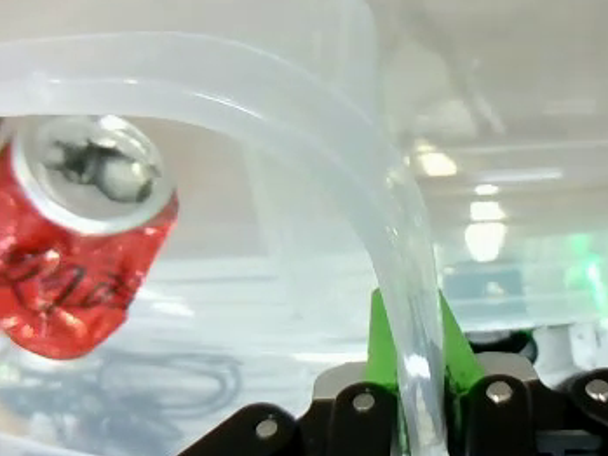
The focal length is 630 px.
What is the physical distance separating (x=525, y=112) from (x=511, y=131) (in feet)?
0.049

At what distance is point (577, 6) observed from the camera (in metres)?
0.300

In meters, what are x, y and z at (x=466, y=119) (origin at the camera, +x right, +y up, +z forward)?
(0.092, 0.062, 0.350)

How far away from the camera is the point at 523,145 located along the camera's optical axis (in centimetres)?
35.6

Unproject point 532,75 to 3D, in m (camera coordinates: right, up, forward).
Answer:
(0.126, 0.085, 0.328)

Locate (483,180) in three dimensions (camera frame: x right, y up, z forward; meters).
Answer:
(0.109, 0.029, 0.374)

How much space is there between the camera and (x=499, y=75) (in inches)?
13.05

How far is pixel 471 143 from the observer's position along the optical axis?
35.9 cm

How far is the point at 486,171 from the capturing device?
1.214 ft

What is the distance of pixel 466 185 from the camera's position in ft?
1.238

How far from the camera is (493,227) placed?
0.390 m

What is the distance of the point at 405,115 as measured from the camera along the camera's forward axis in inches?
13.91

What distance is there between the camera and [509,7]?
30.7 cm
